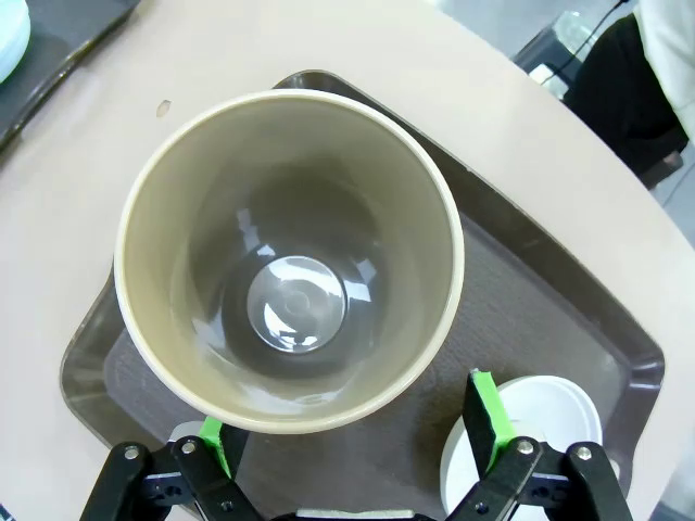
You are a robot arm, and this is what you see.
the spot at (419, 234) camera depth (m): 0.113
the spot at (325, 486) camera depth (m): 0.230
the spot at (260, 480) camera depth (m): 0.225
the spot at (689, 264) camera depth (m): 0.303
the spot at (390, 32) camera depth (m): 0.299
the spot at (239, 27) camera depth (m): 0.283
